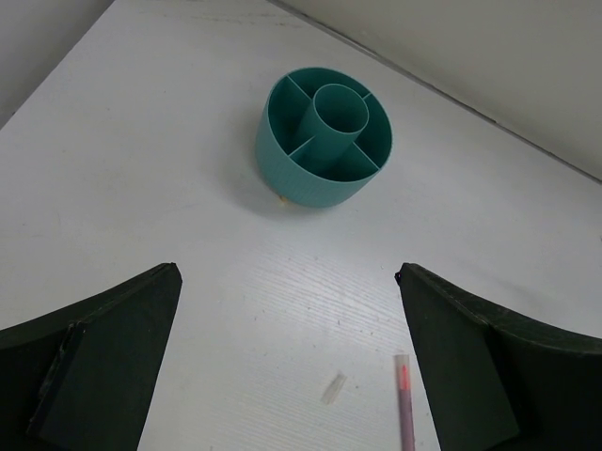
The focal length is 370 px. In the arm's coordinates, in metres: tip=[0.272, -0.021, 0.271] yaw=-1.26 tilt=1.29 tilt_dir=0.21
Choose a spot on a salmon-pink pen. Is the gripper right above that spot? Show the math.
Salmon-pink pen: pixel (402, 361)
Going straight down, the gripper lands at: (221, 337)
Error right in the image ≈ 0.212 m
Error up in the image ≈ -0.023 m
Image right, in the arm's axes = (cos(yaw), sin(yaw)) = (cos(-1.26), sin(-1.26)) = (0.306, -0.952)
Image up, in the arm's axes = (-sin(yaw), cos(yaw)) = (0.952, 0.306)
Move = error right × image right + error up × image up = 0.212 × (0.306, -0.952) + (-0.023) × (0.952, 0.306) = (0.043, -0.209) m
Goal = tip + move = (0.272, -0.021) + (0.043, -0.209) = (0.315, -0.230) m
Length of the move = √(0.043² + (-0.209)²) = 0.213 m
Lined up (within 0.02 m)? 0.213 ≥ 0.02, so no
